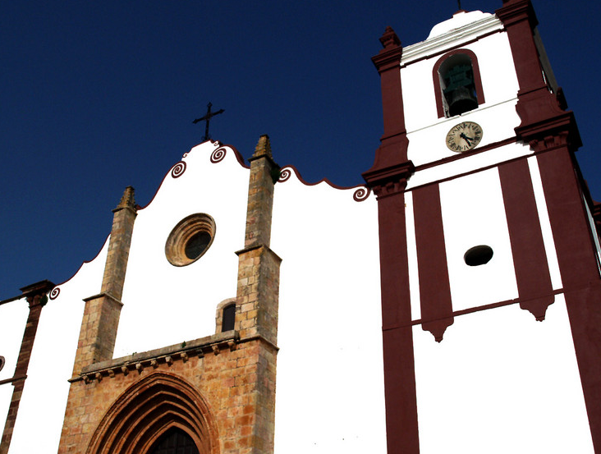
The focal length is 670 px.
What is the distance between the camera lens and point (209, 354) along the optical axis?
14151 mm

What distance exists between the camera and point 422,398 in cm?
1219

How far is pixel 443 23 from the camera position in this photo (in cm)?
1871

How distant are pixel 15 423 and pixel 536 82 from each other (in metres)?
15.1

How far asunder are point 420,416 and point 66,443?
8.16 metres

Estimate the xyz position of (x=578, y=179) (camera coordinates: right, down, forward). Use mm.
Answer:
(6004, -1022, 14540)

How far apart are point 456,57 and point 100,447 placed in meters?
12.7

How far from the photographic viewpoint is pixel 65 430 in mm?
15130

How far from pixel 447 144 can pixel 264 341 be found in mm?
6060

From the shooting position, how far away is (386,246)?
14301mm

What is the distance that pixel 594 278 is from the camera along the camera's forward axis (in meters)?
11.8

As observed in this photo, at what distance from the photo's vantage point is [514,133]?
14496 mm

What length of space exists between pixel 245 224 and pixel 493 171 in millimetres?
6036

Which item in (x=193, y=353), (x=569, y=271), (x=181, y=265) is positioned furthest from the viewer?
(x=181, y=265)

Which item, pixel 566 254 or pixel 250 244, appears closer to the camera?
pixel 566 254

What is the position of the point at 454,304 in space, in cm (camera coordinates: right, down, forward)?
(298, 150, 1291)

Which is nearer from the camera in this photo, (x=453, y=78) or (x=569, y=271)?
(x=569, y=271)

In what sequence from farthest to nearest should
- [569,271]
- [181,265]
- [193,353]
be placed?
[181,265] > [193,353] > [569,271]

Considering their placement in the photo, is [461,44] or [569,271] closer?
[569,271]

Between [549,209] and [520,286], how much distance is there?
1.71m

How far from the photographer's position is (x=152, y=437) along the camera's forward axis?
48.6ft

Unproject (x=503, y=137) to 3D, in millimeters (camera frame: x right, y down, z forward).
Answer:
(4390, -1926, 14569)

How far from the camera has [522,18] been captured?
54.2 ft
